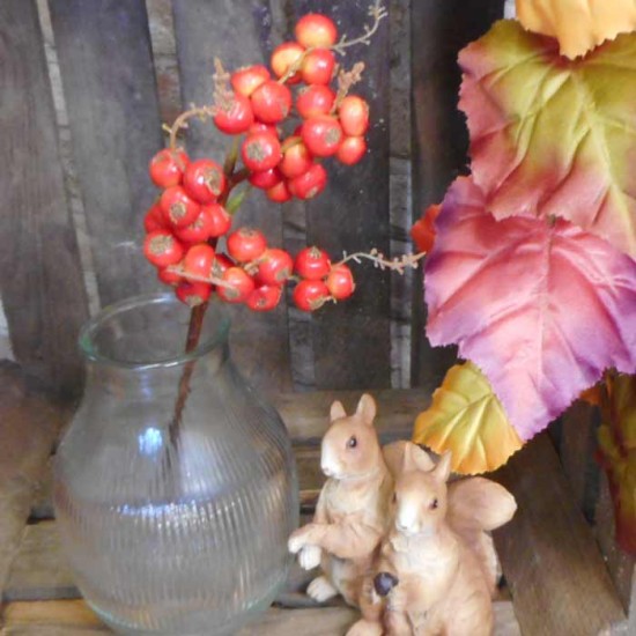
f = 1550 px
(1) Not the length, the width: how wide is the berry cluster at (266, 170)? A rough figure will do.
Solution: Around 10 cm.
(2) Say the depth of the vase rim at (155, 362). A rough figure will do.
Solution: Around 72 cm.
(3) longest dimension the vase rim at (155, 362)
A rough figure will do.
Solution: Around 7 cm.
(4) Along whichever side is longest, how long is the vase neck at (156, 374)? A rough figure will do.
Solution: Around 7 cm.
